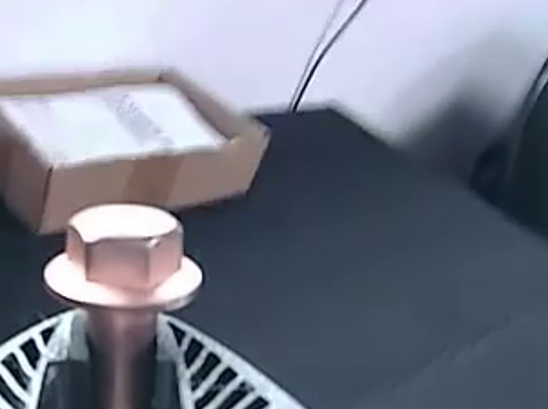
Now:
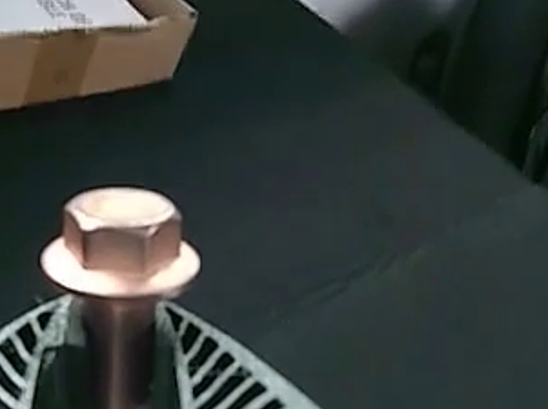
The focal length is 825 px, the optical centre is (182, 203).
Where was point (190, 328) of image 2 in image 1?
on the gripper
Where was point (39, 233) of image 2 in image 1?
hidden
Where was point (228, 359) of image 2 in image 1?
on the gripper
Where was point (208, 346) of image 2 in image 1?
on the gripper
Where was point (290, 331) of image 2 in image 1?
out of view
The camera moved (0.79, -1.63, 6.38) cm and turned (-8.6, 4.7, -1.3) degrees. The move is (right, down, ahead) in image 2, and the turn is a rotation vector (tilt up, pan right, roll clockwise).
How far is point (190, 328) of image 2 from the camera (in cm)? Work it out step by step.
Match in image 1: it moves with the camera, so can't triangulate
Depth ≈ 12.0 cm
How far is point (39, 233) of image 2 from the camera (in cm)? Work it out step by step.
Match in image 1: hidden, so can't triangulate
Depth ≈ 44.0 cm
